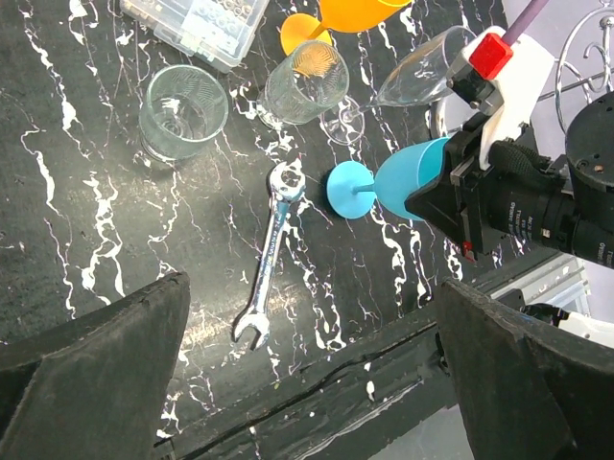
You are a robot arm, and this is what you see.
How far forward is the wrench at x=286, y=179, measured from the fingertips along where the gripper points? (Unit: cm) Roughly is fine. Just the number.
30

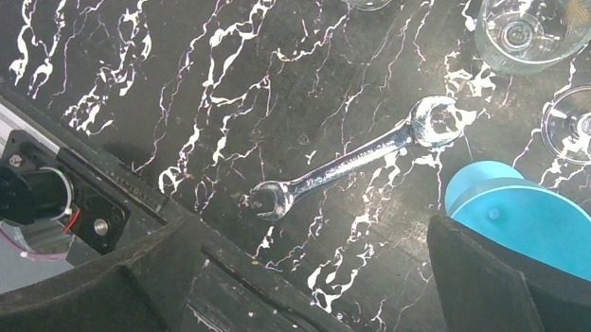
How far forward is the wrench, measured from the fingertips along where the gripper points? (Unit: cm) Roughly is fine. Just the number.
19

